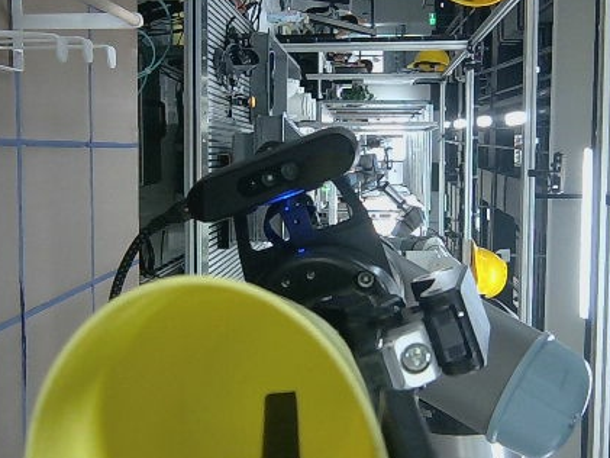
Quick one: pixel x=471, y=410 or pixel x=49, y=315, which is farther out from the camera? pixel x=49, y=315
What's the camera depth reading for pixel x=375, y=328? No need to be exact. 239 mm
Please give distance of pixel x=375, y=328 from pixel x=15, y=355. No need to be exact. 807 mm
Distance of pixel x=157, y=450 from the lens? No need to be exact. 194 mm
